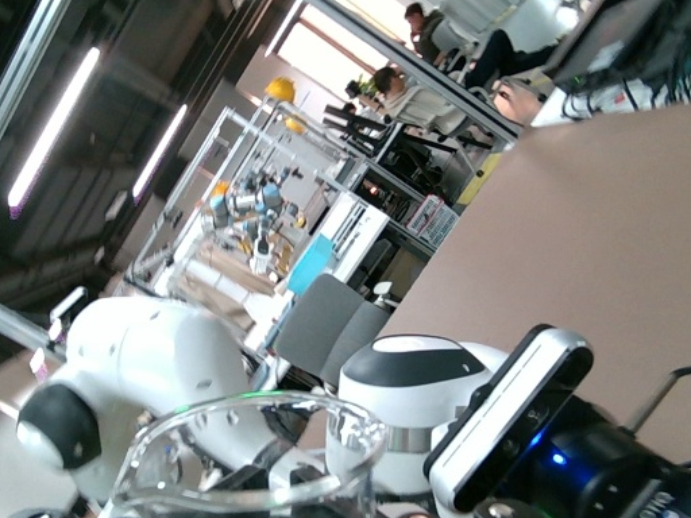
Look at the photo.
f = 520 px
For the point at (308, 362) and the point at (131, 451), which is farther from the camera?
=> the point at (308, 362)
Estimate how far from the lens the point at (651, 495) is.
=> 23.3 cm
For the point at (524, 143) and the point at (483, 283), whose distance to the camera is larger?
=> the point at (524, 143)
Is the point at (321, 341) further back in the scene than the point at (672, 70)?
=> yes
